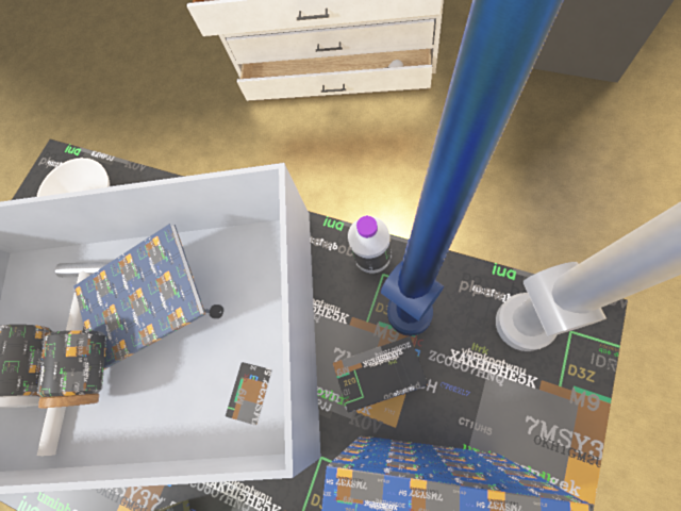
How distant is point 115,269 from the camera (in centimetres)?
68.8

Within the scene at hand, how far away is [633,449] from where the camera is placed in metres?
1.243

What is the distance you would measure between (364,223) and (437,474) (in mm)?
331

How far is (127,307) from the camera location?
67.1 centimetres

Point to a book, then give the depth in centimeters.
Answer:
[140, 296], 66.3 centimeters

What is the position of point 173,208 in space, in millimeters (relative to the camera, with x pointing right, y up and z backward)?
(-272, 77, -678)

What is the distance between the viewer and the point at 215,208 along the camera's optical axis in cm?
68.8

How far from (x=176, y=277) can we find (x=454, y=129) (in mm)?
514

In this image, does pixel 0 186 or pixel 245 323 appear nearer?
pixel 245 323

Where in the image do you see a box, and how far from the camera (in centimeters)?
(380, 374), 56.2 centimeters

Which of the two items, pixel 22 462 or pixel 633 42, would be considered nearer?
pixel 22 462

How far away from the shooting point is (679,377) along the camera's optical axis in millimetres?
1288

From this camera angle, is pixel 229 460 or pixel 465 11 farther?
pixel 465 11

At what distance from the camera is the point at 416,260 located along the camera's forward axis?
0.411 metres

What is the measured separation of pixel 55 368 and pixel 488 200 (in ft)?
4.654

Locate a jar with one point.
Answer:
[71, 368]

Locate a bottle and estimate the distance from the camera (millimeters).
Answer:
(370, 244), 600 millimeters

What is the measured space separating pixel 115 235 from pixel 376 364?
1.759 ft

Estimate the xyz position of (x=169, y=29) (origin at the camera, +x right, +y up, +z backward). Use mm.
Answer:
(-864, 1143, -2096)

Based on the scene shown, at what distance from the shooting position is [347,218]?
5.312 ft

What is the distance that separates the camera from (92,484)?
0.482 metres
